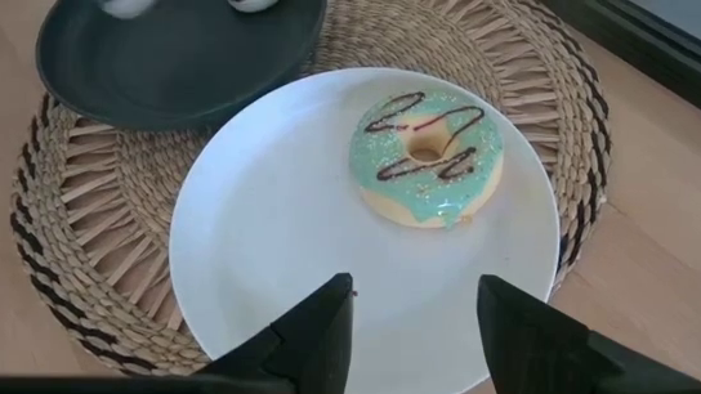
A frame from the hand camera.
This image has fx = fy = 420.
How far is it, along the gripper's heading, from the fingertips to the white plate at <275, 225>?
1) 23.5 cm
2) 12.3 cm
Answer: 2) 12.3 cm
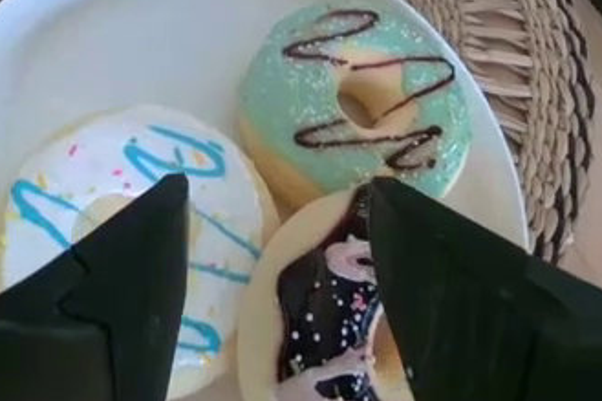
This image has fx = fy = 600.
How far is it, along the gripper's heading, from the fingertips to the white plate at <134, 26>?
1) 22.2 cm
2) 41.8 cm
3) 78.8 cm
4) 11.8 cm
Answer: 4) 11.8 cm
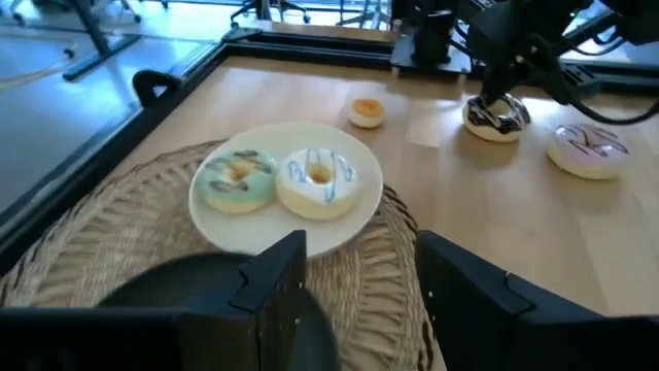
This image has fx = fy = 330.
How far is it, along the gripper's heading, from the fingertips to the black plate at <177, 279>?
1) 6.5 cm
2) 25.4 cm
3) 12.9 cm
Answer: 3) 12.9 cm
